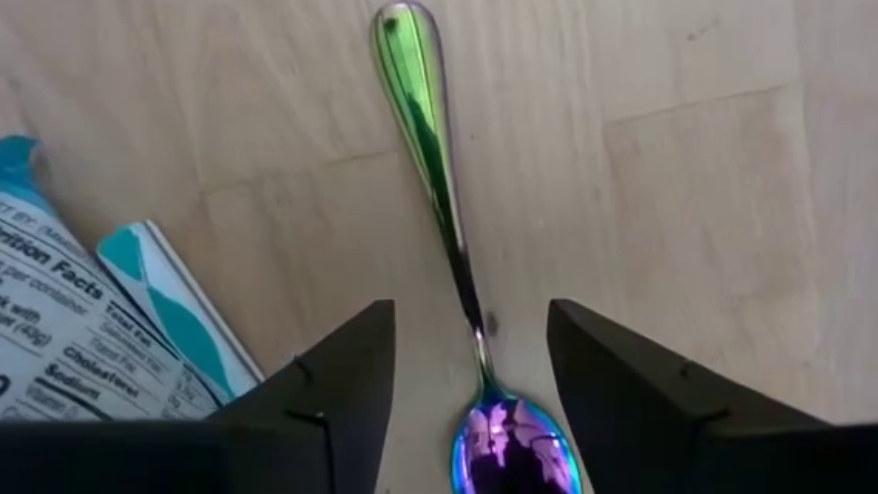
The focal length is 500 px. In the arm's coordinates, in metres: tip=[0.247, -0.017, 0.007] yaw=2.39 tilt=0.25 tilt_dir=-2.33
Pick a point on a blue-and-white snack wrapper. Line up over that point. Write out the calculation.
Blue-and-white snack wrapper: at (33, 315)
Where the gripper would land: (466, 306)
Gap right in the image ≈ -0.081 m
Gap up in the image ≈ 0.005 m
Image right, in the arm's axes = (cos(yaw), sin(yaw)) = (cos(2.39), sin(2.39)) = (-0.731, 0.683)
Image up, in the arm's axes = (-sin(yaw), cos(yaw)) = (-0.683, -0.731)
Move = gap right × image right + gap up × image up = -0.081 × (-0.731, 0.683) + 0.005 × (-0.683, -0.731) = (0.056, -0.059) m
Target = tip + move = (0.247, -0.017) + (0.056, -0.059) = (0.303, -0.076) m
Distance to move = √(0.056² + (-0.059)²) = 0.081 m
Lined up before the move (within 0.02 m)? 0.081 ≥ 0.02, so no
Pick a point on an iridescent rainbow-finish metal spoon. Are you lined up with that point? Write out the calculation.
Iridescent rainbow-finish metal spoon: at (443, 184)
Where the gripper would land: (466, 306)
Gap right in the image ≈ -0.006 m
Gap up in the image ≈ 0.029 m
Image right, in the arm's axes = (cos(yaw), sin(yaw)) = (cos(2.39), sin(2.39)) = (-0.731, 0.683)
Image up, in the arm's axes = (-sin(yaw), cos(yaw)) = (-0.683, -0.731)
Move = gap right × image right + gap up × image up = -0.006 × (-0.731, 0.683) + 0.029 × (-0.683, -0.731) = (-0.015, -0.025) m
Target = tip + move = (0.247, -0.017) + (-0.015, -0.025) = (0.232, -0.042) m
Distance to move = √((-0.015)² + (-0.025)²) = 0.029 m
Lined up (within 0.02 m)? 0.029 ≥ 0.02, so no
